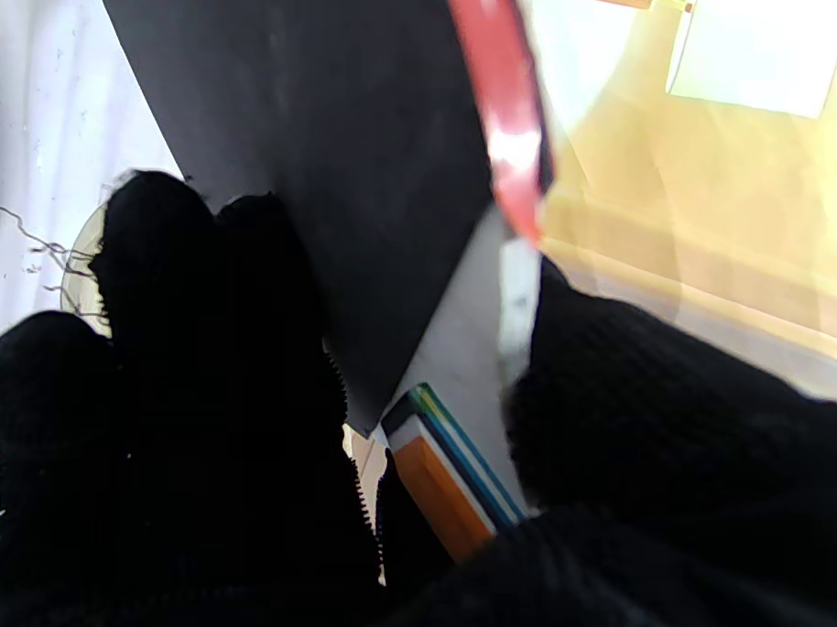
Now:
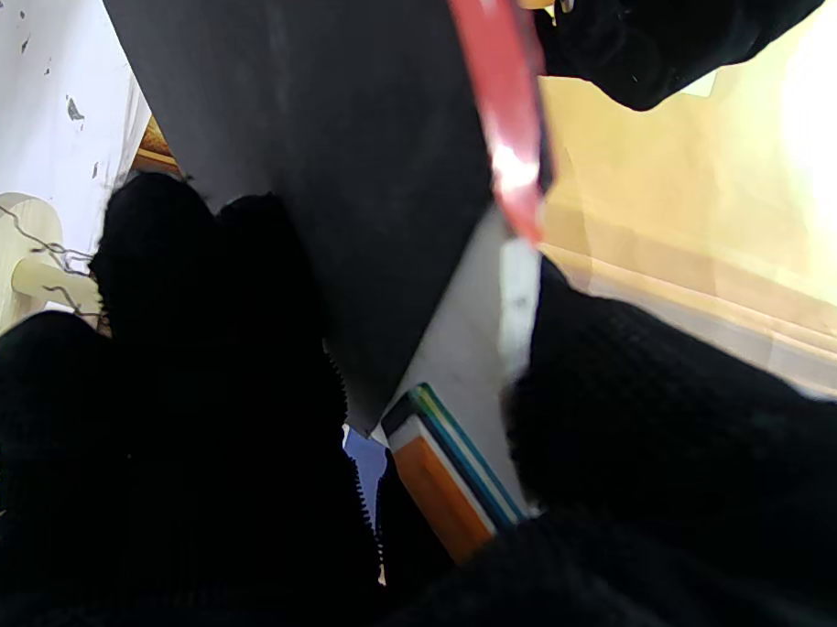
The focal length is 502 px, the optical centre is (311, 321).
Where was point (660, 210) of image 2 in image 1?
[760, 236]
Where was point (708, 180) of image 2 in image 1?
[815, 206]
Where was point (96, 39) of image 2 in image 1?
hidden
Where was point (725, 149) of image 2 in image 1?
[836, 173]
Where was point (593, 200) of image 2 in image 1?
[686, 223]
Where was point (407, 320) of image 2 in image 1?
on the gripper
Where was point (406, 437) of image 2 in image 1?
on the gripper
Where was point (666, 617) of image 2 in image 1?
on the gripper
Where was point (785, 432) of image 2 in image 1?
on the gripper
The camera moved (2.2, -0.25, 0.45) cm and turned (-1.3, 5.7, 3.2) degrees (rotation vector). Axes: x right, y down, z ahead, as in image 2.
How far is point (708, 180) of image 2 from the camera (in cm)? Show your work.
Same point in image 1: (815, 206)
Lens distortion: too large to triangulate
Estimated depth ~ 55.5 cm
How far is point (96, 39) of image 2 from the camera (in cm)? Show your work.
Same point in image 1: hidden, so can't triangulate
Estimated depth ~ 31.7 cm
